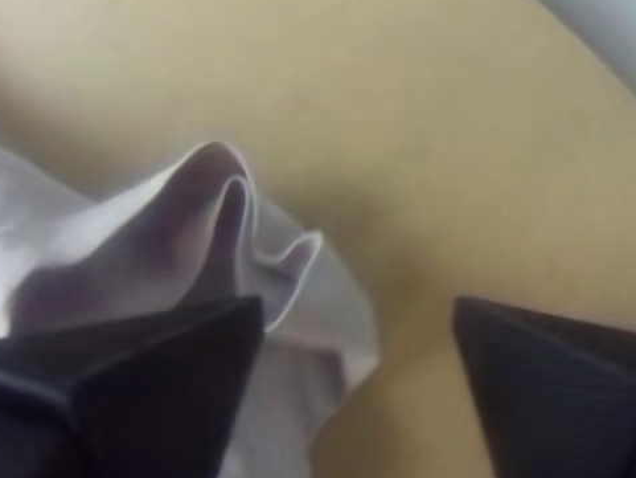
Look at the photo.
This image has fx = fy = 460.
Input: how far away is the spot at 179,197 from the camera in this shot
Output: 13.8 cm
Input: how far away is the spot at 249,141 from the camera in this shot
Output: 16.6 cm
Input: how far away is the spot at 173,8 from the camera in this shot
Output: 16.9 cm
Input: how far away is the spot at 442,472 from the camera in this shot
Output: 16.1 cm
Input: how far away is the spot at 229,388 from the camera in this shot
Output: 9.1 cm
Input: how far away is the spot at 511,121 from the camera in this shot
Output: 17.3 cm
